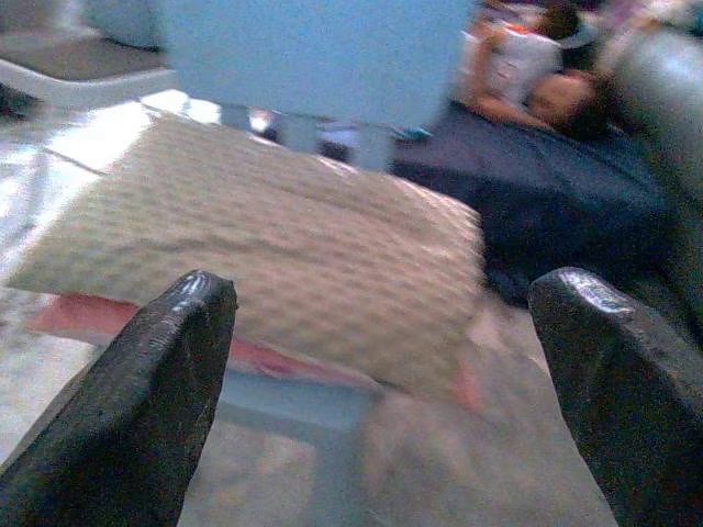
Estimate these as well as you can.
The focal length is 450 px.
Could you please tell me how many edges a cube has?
Twelve edges.
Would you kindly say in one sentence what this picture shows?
It is a blurry view past two dark gripper fingers of a beige cushion on a light blue chair, with a figure lying on a dark surface behind.
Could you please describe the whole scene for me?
A light blue plastic chair with a beige textured cushion on its seat stands in the middle of a blurry indoor view, with two dark gripper fingers in the foreground. Behind it, a dark navy surface holds what looks like one or more people or dolls lying down. Part of another seat is visible at the upper left, and the floor looks pale and greyish.
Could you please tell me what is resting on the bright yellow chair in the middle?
The chair is actually light blue, and a beige textured cushion is resting on it.
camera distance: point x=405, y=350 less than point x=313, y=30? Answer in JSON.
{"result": true}
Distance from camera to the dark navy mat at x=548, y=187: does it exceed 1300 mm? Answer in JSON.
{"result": false}
